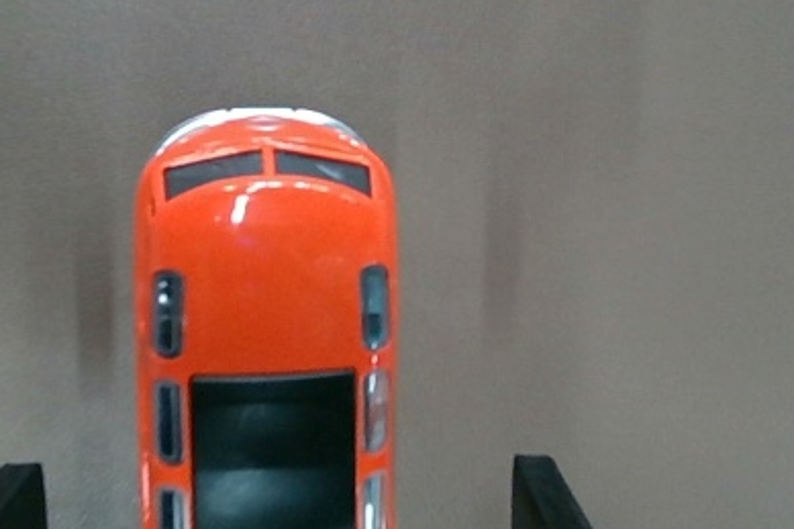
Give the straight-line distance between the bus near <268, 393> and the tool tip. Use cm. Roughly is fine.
4 cm away.
